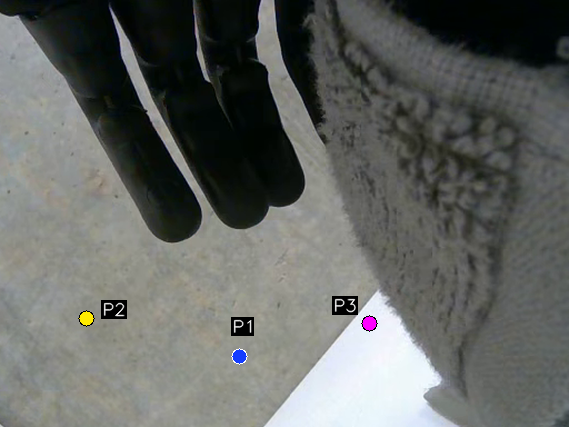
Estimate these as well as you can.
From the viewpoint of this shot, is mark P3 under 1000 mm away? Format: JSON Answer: {"estimate": true}
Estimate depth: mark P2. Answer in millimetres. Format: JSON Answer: {"estimate_mm": 598}
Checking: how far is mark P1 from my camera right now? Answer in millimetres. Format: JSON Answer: {"estimate_mm": 626}
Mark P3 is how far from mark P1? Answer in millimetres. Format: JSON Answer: {"estimate_mm": 194}
